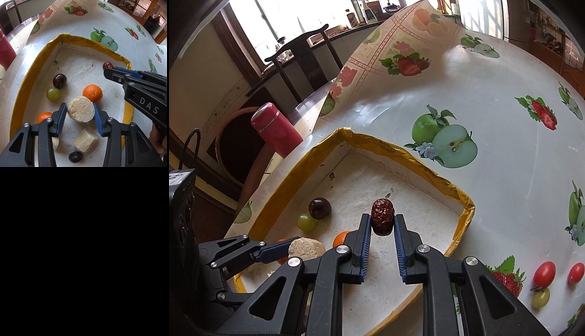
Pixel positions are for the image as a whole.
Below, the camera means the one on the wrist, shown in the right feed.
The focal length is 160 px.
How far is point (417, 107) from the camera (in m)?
0.213
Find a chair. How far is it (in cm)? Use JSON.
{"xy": [304, 59], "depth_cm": 71.9}
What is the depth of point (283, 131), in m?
0.275
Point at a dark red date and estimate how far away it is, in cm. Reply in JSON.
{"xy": [383, 216], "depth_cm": 11.9}
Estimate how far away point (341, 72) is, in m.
0.238
